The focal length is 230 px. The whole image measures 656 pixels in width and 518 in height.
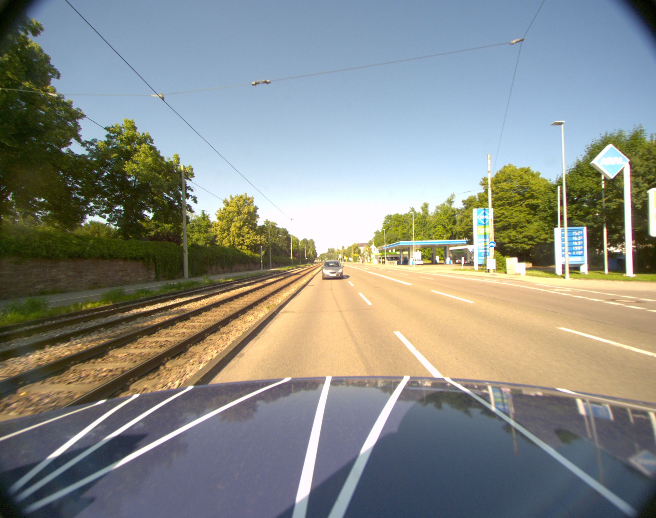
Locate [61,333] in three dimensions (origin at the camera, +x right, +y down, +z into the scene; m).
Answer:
(-7.23, 1.94, 6.21)

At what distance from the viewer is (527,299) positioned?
9.30 meters

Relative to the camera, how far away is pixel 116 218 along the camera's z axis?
20.2m

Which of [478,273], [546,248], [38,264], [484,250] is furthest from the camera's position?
[546,248]

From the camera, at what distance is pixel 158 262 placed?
17987 millimetres

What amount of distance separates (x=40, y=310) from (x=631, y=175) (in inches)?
1174

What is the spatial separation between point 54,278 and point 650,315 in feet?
77.0

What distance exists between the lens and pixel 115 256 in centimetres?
1429

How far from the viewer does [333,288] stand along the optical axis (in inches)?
527

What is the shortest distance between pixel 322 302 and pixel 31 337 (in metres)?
7.93

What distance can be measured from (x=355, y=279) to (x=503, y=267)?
50.4 ft

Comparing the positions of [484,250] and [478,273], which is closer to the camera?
[478,273]

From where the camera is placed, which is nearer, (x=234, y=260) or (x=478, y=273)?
(x=478, y=273)

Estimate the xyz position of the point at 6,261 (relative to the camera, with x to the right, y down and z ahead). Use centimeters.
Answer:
(-1364, -1, 972)

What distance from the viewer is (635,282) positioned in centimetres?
1288

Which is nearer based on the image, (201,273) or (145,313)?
(145,313)

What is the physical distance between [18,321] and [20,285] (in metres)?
6.37

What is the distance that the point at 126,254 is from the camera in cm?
1512

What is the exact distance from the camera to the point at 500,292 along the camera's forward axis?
37.9 ft

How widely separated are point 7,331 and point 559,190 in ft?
99.0

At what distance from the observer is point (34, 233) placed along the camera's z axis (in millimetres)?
10834

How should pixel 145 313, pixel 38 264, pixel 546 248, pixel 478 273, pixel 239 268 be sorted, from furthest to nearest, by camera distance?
1. pixel 546 248
2. pixel 239 268
3. pixel 478 273
4. pixel 38 264
5. pixel 145 313

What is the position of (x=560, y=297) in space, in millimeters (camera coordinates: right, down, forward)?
(9841, 1541, 9783)
